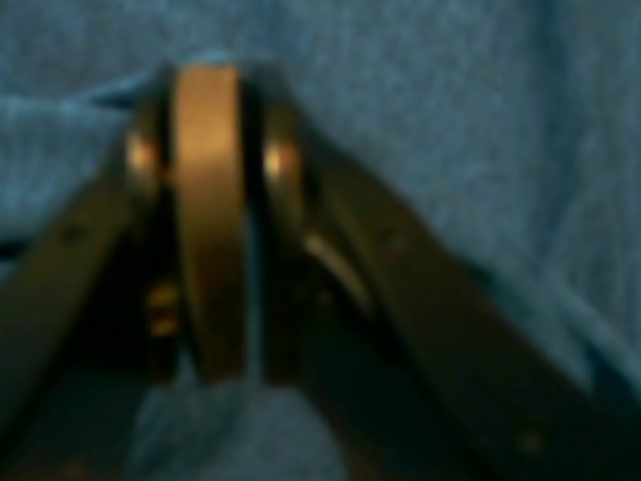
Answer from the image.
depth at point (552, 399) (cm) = 6.5
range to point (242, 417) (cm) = 16.7
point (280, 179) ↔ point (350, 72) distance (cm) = 9.2
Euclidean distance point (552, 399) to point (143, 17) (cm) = 13.3
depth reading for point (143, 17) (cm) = 16.6
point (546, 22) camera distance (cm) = 18.8
